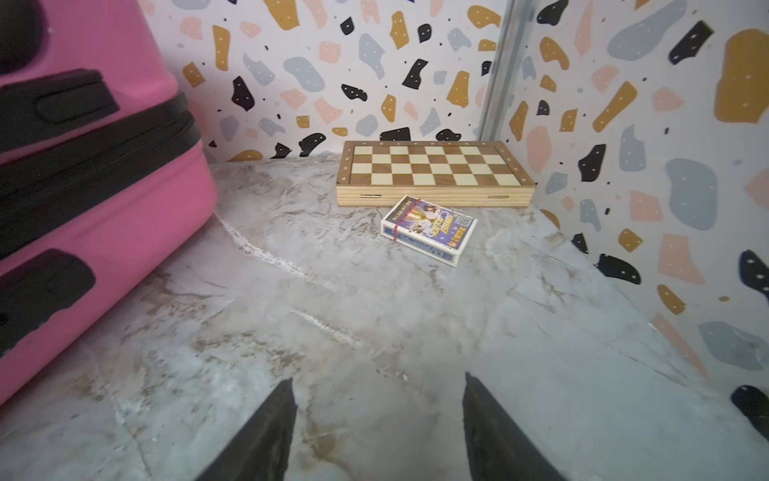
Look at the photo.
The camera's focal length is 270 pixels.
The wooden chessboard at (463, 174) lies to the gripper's right.
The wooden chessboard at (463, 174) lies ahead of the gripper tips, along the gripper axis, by 0.27 metres.
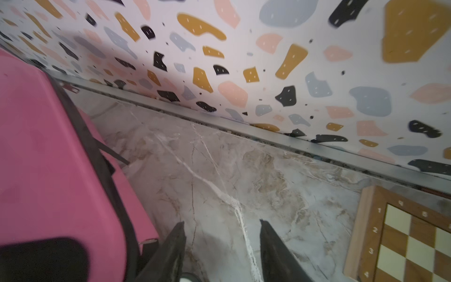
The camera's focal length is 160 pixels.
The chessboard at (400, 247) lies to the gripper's right.
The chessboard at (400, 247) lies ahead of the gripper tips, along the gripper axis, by 0.06 metres.
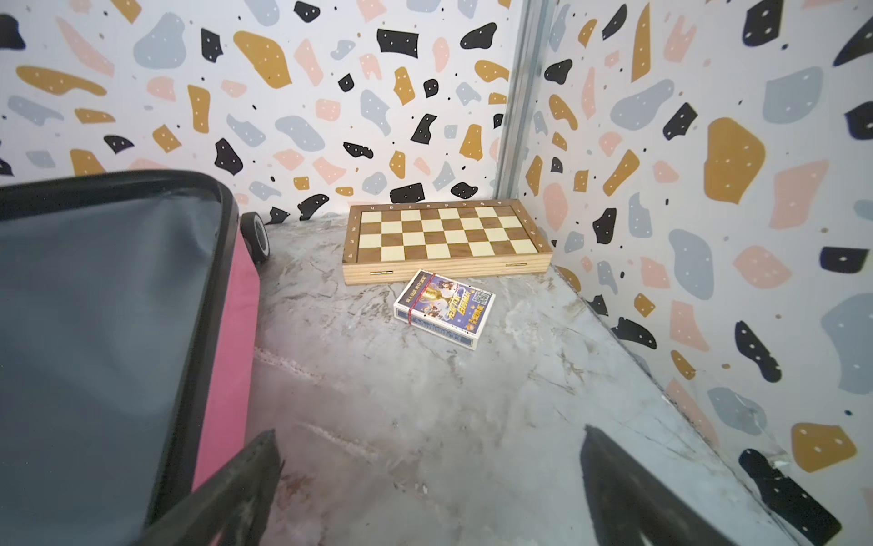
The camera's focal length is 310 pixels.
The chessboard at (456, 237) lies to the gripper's right.
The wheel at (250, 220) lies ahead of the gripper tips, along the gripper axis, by 0.27 metres.
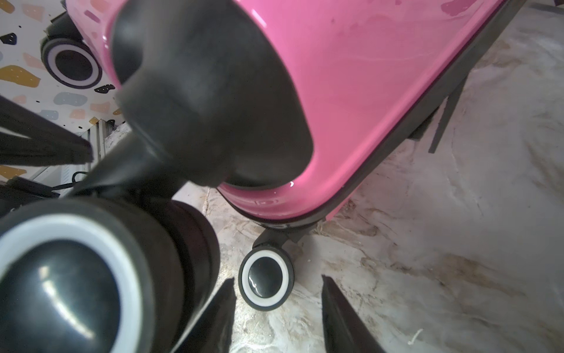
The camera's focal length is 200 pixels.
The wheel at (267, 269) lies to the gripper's left.
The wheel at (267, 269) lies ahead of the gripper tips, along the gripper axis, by 0.06 metres.
